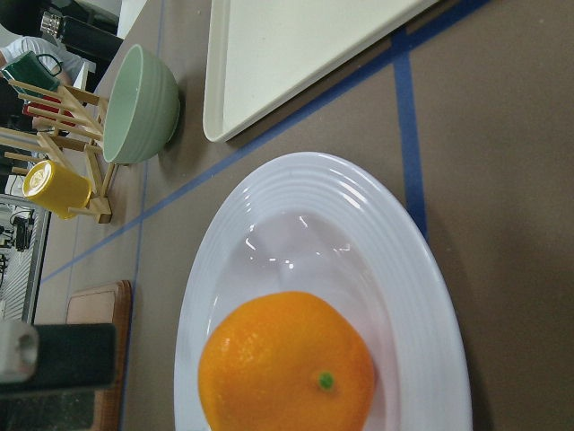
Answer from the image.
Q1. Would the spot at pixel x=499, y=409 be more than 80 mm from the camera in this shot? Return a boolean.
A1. True

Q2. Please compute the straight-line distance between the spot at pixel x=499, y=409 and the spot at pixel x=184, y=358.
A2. Around 201 mm, point to point.

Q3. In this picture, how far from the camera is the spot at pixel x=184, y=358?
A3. Roughly 283 mm.

